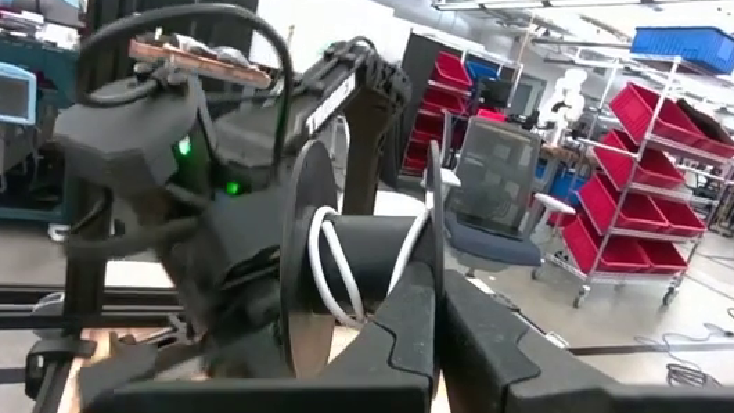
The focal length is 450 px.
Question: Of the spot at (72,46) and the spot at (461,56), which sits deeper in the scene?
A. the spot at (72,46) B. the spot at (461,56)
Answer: B. the spot at (461,56)

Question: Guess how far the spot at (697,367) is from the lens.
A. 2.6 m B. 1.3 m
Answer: A. 2.6 m

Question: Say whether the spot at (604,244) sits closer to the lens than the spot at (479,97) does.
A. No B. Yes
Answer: B. Yes

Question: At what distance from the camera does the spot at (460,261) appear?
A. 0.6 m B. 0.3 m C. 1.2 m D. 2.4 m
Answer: D. 2.4 m

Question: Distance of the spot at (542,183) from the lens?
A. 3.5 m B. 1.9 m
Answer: A. 3.5 m

